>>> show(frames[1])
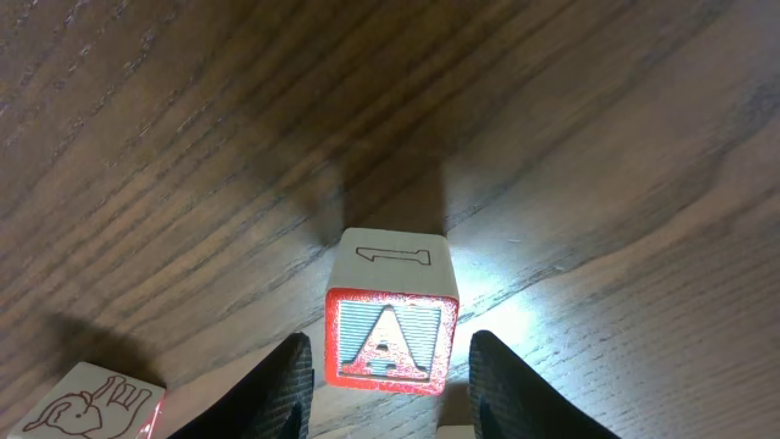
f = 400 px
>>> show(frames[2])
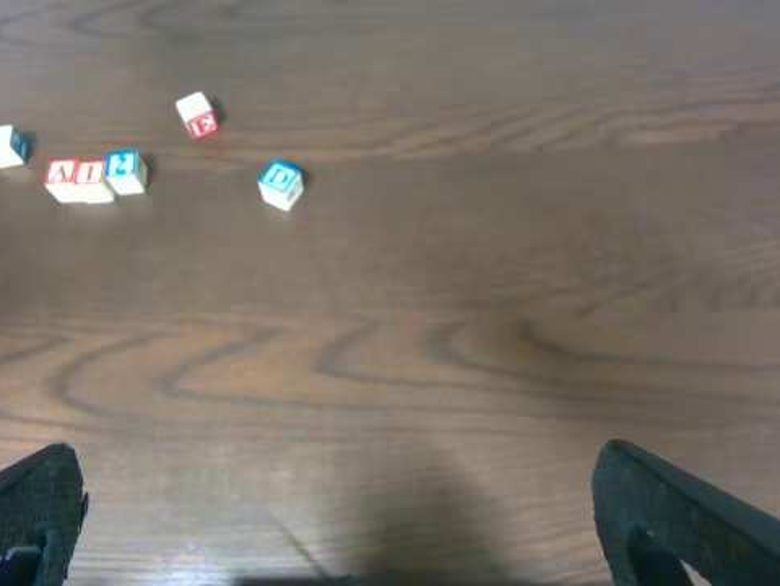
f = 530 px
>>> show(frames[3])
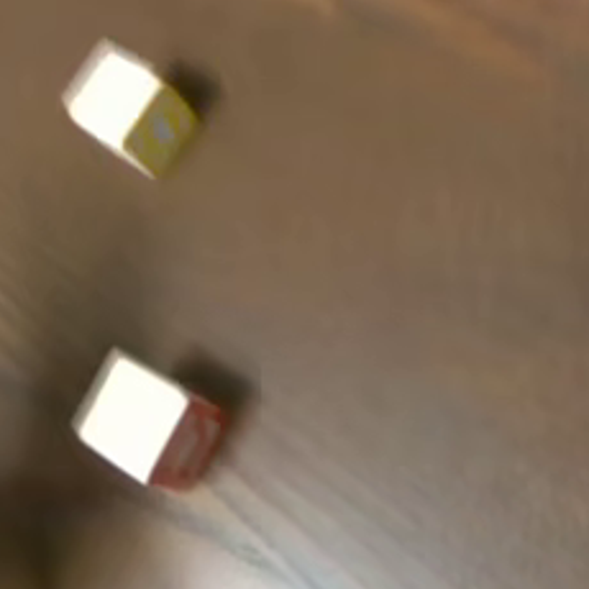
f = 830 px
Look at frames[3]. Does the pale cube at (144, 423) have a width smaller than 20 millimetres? no
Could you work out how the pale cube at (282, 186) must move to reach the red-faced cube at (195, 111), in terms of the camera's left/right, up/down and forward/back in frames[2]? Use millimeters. 93 to the left / 87 up / 50 forward
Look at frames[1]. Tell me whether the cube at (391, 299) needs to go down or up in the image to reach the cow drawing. down
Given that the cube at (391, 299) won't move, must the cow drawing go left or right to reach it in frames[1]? right
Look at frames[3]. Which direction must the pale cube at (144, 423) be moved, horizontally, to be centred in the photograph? right
